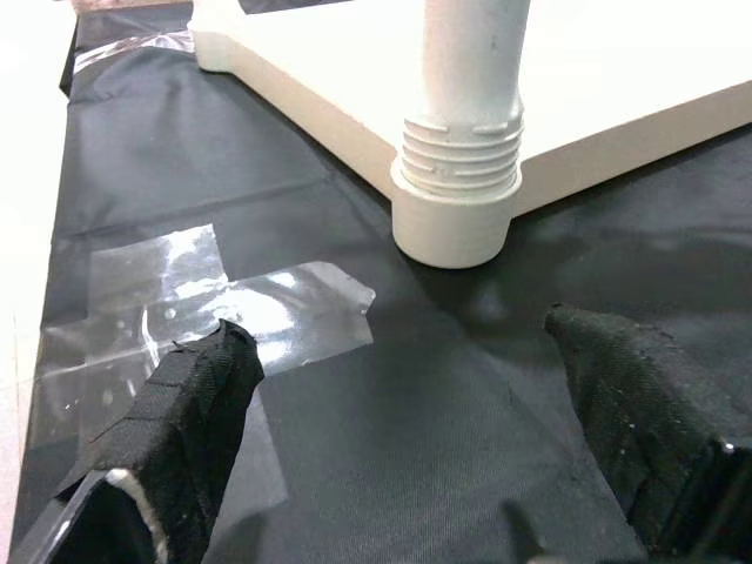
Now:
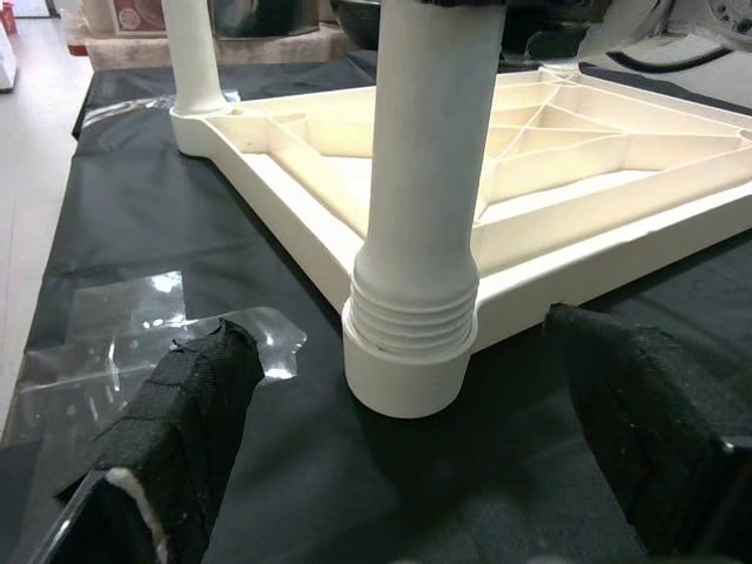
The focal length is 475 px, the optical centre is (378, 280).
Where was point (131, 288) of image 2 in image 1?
[156, 248]
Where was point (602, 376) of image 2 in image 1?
on the gripper
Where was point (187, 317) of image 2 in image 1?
[227, 278]
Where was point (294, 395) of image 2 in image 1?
[373, 365]
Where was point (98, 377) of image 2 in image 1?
[133, 355]
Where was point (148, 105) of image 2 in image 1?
[145, 43]
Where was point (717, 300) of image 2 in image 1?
out of view
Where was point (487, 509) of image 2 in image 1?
hidden
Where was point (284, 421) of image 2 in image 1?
[368, 397]
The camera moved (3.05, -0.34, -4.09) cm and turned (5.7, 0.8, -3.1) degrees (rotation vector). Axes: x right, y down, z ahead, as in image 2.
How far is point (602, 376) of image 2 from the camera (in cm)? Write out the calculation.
Same point in image 1: it moves with the camera, so can't triangulate
Estimated depth ≈ 8.3 cm
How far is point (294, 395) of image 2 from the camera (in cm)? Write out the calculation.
Same point in image 1: (373, 365)
Lens distortion: small
With the camera's turn undone = (373, 365) rotated by (-5.7, -0.8, 3.1) degrees = (360, 414)
Disparity in x = 360 − 294 = 66 px
Pixels from centre = 360 − 378 = -18 px
Depth = (focal length × move right − pixels from centre × move ahead) / disparity = (475 × 3.05 − (-18) × (-4.09)) / 66 = (1448.75 − 73.62) / 66 = 1375.13 / 66 = 20.8 cm
